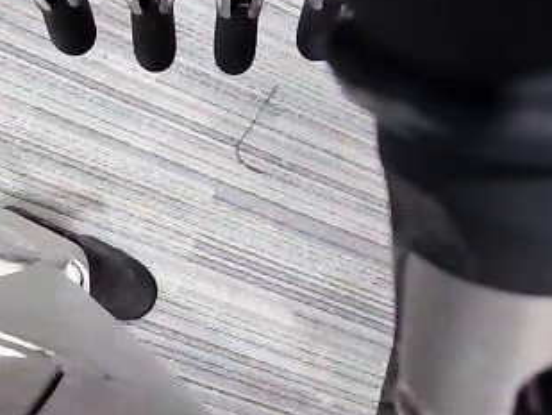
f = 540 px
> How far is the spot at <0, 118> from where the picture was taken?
approx. 21.0 inches
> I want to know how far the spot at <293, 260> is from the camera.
approx. 24.7 inches
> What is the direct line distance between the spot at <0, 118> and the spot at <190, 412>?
approx. 19.3 inches
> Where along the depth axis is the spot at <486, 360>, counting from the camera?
approx. 3.2 inches
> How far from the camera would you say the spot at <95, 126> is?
approx. 22.4 inches
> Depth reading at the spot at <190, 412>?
approx. 5.8 inches
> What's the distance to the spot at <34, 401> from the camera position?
approx. 4.6 inches
